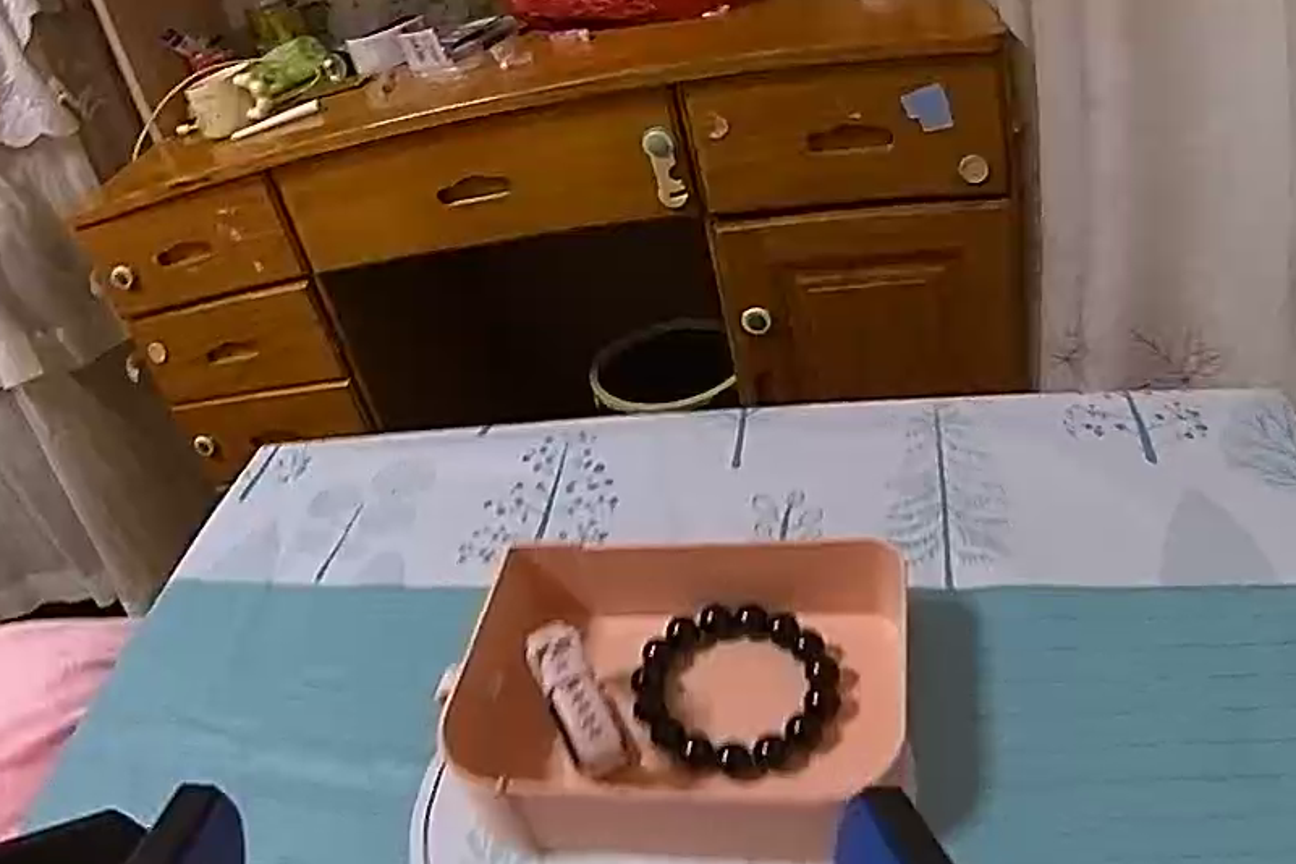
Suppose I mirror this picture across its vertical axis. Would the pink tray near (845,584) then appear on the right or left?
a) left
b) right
a) left
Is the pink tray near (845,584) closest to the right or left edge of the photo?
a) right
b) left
a) right
